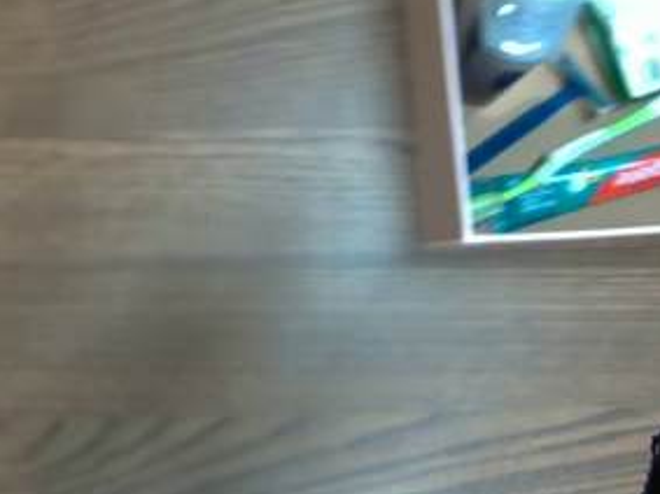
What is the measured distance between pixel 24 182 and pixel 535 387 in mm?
316

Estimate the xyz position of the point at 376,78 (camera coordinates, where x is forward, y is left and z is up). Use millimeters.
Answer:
(444, -27, 100)

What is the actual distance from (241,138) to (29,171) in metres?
0.126

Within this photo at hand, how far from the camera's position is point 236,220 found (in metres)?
0.437

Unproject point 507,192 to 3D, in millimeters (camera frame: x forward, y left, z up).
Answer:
(437, -100, 32)

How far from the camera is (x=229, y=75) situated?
43.9 centimetres

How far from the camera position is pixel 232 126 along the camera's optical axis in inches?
17.27

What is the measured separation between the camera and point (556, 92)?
446mm

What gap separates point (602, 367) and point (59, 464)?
1.024ft

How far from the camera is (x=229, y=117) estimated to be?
439 millimetres

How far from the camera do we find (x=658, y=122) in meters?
0.449

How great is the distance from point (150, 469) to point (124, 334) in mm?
77

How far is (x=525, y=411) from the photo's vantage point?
0.442 metres

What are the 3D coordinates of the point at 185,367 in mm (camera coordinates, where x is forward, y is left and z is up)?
(433, 83, -68)

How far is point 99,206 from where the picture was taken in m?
0.433

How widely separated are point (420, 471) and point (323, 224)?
149 mm

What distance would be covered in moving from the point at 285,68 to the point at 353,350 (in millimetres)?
169

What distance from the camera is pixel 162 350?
1.419 feet
